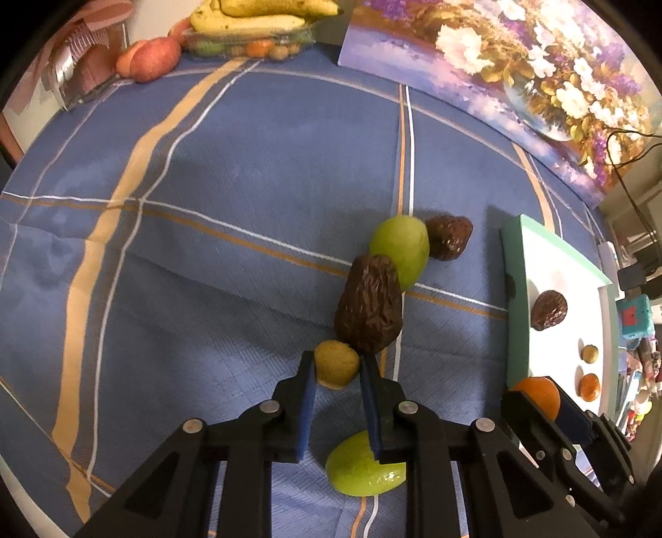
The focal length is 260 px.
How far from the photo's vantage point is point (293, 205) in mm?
167

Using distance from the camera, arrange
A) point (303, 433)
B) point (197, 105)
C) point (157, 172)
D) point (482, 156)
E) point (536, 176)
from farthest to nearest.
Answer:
point (536, 176) > point (482, 156) > point (197, 105) > point (157, 172) > point (303, 433)

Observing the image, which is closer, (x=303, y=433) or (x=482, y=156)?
(x=303, y=433)

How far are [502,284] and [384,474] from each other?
181 mm

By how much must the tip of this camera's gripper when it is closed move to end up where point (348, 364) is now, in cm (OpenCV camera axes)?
(0.7, 0.1, -1.1)

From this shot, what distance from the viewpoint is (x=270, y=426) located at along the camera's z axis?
0.072m

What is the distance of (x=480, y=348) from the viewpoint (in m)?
0.170

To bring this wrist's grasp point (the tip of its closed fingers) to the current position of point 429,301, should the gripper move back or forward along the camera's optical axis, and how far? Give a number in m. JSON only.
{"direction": "forward", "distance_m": 0.040}

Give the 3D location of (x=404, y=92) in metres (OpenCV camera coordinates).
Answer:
(0.090, -0.256, 0.246)

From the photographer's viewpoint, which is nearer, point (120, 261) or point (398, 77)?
point (120, 261)

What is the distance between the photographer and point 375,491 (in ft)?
0.337

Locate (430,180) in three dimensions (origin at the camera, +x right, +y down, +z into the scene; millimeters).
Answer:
(86, -99, 201)

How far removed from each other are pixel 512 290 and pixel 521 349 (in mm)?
54

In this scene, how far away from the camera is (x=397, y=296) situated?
0.129m

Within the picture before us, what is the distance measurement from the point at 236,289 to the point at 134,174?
0.146 metres

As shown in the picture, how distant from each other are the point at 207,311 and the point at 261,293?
1.38 inches

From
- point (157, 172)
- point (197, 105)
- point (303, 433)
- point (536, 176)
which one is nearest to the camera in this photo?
point (303, 433)

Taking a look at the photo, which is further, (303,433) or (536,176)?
(536,176)

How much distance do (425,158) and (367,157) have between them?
6.2 centimetres

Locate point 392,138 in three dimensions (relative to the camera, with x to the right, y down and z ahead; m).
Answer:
(0.055, -0.146, 0.207)

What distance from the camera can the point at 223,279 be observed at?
0.144 meters

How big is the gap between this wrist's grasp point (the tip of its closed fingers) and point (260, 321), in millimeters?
48

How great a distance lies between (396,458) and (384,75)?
394mm

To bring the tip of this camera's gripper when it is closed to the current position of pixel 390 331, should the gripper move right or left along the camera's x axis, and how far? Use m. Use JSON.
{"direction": "right", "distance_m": 0.029}

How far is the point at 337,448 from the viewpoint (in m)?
0.119

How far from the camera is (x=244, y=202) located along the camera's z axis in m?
0.160

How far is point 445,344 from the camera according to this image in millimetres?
165
